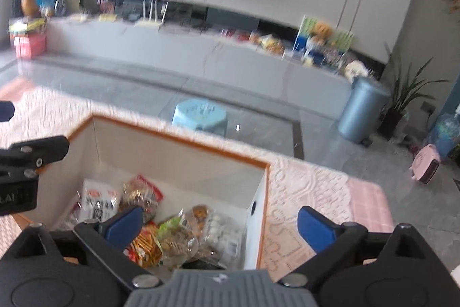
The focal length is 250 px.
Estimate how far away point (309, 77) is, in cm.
151.6
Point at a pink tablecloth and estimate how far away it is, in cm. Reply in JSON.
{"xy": [312, 191], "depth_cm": 49.3}
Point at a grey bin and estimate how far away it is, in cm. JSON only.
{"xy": [361, 109], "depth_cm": 136.4}
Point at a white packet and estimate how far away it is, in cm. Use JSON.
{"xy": [99, 201], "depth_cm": 33.0}
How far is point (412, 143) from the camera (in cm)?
163.3
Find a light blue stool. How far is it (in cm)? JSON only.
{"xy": [199, 116], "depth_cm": 107.8}
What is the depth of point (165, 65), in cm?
166.3
